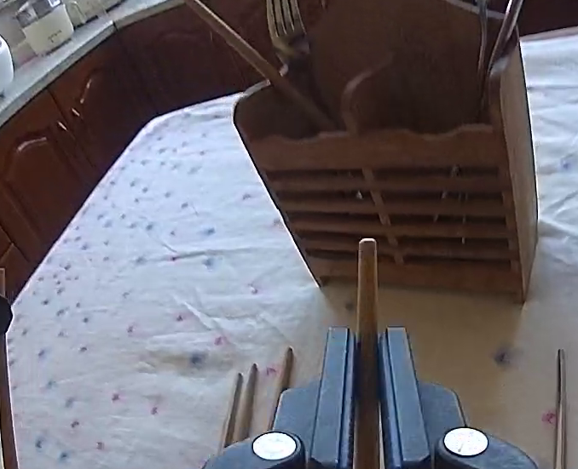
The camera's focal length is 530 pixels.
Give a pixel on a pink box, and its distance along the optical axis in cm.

Pink box not visible.

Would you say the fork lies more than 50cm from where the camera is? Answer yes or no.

No.

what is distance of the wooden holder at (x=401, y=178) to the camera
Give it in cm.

26cm.

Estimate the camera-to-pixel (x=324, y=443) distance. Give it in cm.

8cm.

